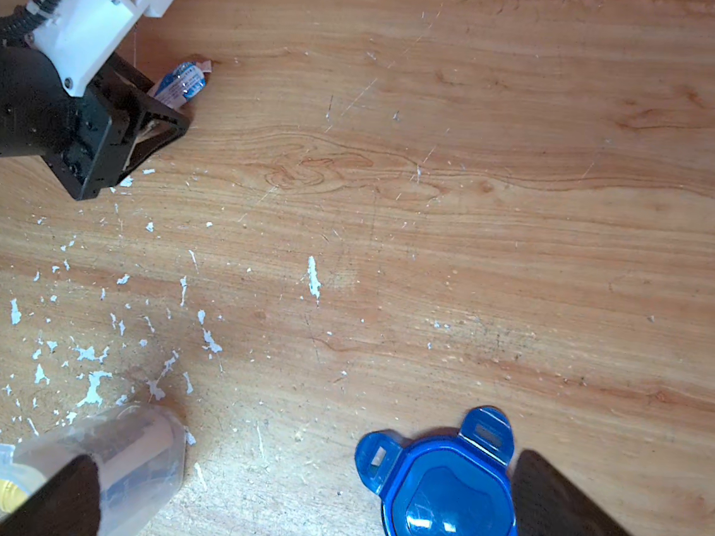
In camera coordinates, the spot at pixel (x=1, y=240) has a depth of 33.1 cm.
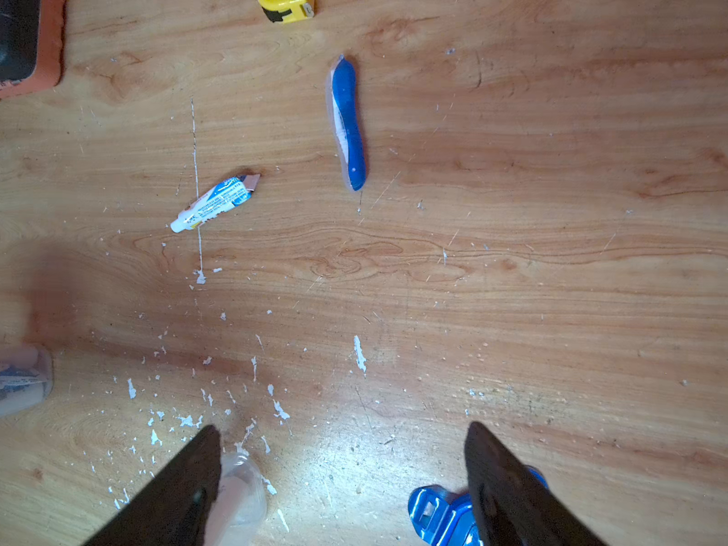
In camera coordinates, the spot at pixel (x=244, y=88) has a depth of 29.1 cm.
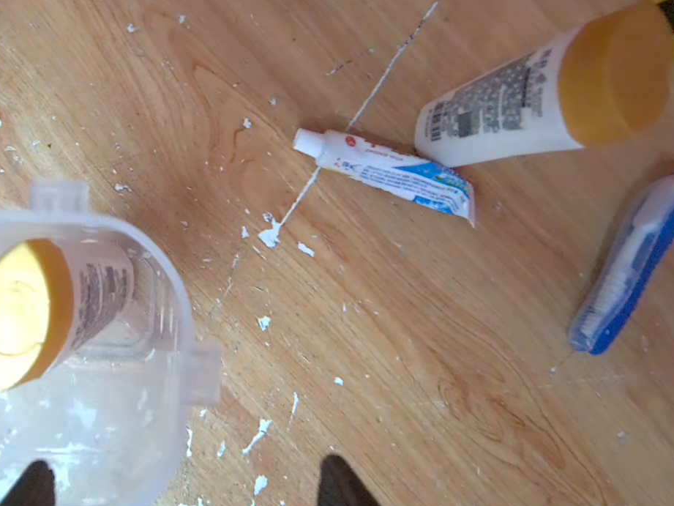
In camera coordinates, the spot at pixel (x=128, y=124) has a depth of 24.0 cm.
